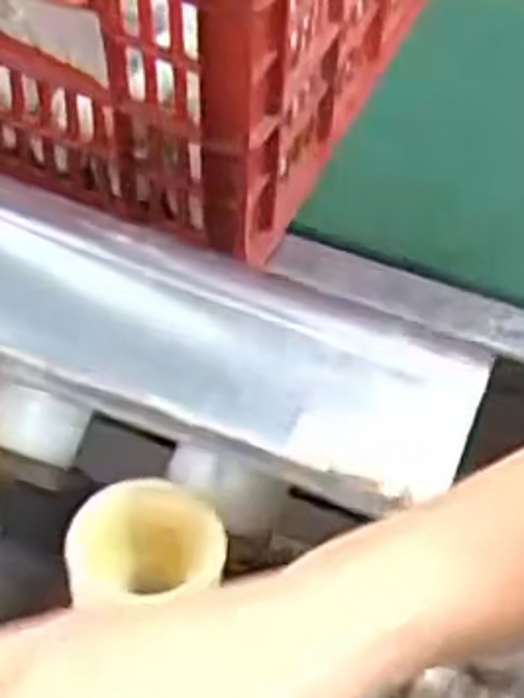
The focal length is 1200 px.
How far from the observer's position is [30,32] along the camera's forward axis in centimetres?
67.2

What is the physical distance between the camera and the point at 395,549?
1.184ft

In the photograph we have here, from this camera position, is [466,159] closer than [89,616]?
No

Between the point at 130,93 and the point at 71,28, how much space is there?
4.9 centimetres

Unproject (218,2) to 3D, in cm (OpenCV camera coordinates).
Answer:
(-2.1, -17.0, 57.5)

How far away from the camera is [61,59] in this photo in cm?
68.1

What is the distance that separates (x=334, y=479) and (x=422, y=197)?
378 millimetres

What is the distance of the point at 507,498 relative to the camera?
0.367 metres

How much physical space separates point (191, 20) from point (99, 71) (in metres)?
0.095

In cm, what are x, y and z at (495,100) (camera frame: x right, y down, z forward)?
(17.2, -18.3, 86.4)

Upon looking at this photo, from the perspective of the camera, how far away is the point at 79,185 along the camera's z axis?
766 mm

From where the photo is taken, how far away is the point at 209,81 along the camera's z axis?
2.063 feet

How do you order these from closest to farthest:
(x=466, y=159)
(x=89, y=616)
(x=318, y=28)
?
(x=89, y=616) → (x=318, y=28) → (x=466, y=159)

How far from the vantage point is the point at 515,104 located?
876 millimetres

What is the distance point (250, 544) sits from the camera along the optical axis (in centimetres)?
56.2

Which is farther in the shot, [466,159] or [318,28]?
[466,159]

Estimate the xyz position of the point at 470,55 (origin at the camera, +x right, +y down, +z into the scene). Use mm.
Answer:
(156, -219, 875)

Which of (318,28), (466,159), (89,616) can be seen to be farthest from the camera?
(466,159)

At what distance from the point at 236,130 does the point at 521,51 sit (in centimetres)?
34.1

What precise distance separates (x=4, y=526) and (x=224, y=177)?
0.246 metres

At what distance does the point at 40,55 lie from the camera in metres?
0.686

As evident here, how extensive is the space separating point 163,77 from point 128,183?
107 millimetres
